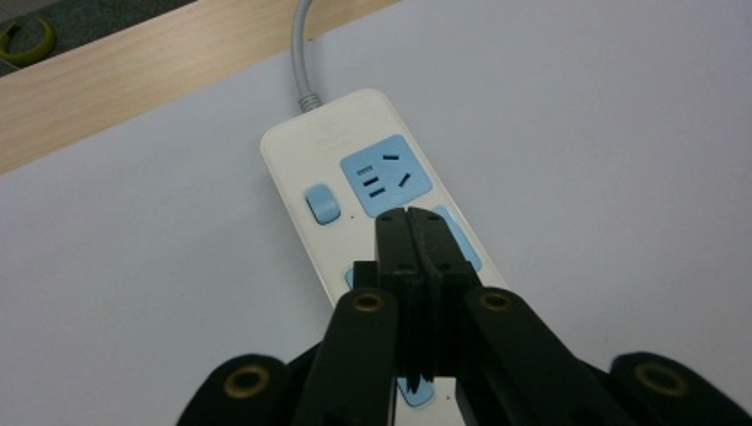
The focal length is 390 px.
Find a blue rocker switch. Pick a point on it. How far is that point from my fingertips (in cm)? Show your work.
Where the fingertips would meet: at (408, 238), depth ≈ 11.4 cm
Blue rocker switch: at (320, 205), depth ≈ 17.5 cm
Ahead = object depth - fingertip depth = 17.5 - 11.4 = 6.1 cm
Right of the fingertips ≈ -3.5 cm
Down from the fingertips ≈ -1.1 cm
Total distance = √(ahead² + right² + down²) = √(6.1² + (-3.5)² + (-1.1)²) = 7.1 cm
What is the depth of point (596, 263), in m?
0.20
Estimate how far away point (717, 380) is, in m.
0.18
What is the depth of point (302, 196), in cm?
17.9
